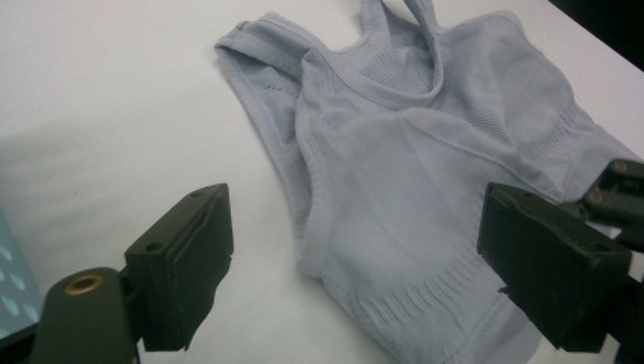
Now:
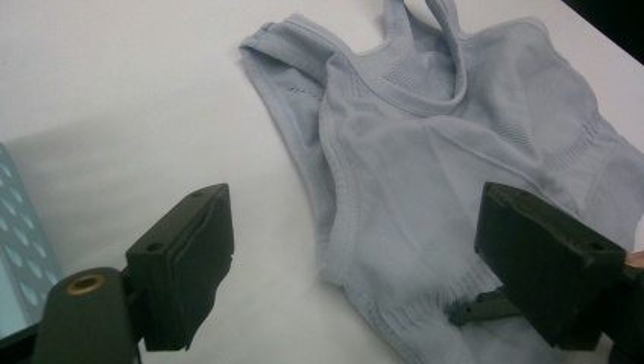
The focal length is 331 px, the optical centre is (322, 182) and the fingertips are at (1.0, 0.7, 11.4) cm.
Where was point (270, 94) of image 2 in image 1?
[247, 93]
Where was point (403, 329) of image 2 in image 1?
[384, 320]
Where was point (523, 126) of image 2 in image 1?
[497, 116]
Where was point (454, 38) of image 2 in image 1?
[431, 32]
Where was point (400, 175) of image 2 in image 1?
[375, 165]
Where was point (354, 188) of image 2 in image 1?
[329, 180]
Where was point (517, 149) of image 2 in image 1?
[491, 137]
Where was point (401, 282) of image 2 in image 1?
[381, 272]
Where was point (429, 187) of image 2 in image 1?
[405, 177]
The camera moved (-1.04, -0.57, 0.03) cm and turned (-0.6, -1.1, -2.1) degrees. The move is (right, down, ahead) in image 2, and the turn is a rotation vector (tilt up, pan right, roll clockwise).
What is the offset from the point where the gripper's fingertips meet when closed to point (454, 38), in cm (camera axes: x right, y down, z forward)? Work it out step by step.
In image 1: (431, 32)
Lens distortion: small, but the parallax is too slight for a reliable depth
Depth by eye: about 29.2 cm
Right of the camera: about 11.8 cm
Down from the camera: about -12.8 cm
Offset = (right, down, depth) - fingertips = (11.8, -12.8, 29.2) - (1.0, 0.7, 11.4) = (10.8, -13.5, 17.8) cm
Between the fingers? no
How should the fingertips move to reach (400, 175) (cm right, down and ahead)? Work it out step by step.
In image 1: (375, 165)
Lens distortion: small
With the camera's turn undone = (375, 165) rotated by (0.6, 1.1, 2.1) degrees = (382, 164)
Parallax in x = 382 - 400 = -18 px
Pixels from centre = 382 - 322 = 60 px
Depth = (focal length * move right - pixels from centre * move ahead) / parallax = (331 * (-1.04) - 60 * 0.03) / (-18) = (-344.24 - 1.8) / (-18) = -346.04 / (-18) = 19.2 cm
Right of the camera = (x - centre x) * depth / focal length = (400 - 322) * 19.2 / 331 = 4.5 cm
Down from the camera = (y - centre y) * depth / focal length = (175 - 182) * 19.2 / 331 = -0.4 cm
Offset = (right, down, depth) - fingertips = (4.5, -0.4, 19.2) - (1.0, 0.7, 11.4) = (3.5, -1.1, 7.8) cm
Between the fingers? no
